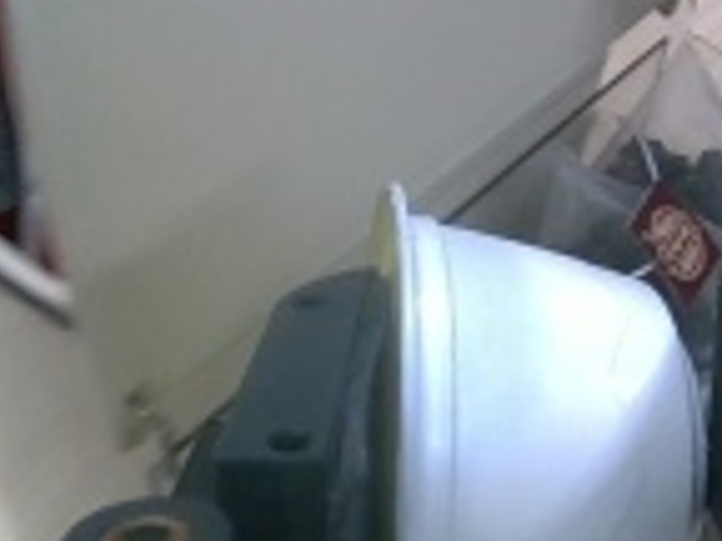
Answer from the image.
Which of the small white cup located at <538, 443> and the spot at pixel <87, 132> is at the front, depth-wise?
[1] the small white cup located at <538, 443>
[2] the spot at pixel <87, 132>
[1] the small white cup located at <538, 443>
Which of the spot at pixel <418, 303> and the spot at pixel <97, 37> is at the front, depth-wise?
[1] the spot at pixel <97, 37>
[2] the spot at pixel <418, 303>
[2] the spot at pixel <418, 303>
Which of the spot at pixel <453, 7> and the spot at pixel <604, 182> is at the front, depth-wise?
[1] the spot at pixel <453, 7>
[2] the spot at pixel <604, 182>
[1] the spot at pixel <453, 7>
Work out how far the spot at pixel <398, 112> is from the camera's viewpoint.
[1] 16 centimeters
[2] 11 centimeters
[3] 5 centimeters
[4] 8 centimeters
[1] 16 centimeters
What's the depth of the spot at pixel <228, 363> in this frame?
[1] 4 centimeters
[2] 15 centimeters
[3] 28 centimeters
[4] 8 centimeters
[2] 15 centimeters
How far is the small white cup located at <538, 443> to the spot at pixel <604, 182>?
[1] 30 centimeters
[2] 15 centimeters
[2] 15 centimeters
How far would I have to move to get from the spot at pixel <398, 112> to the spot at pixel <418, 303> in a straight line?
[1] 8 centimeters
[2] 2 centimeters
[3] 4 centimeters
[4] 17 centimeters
[1] 8 centimeters
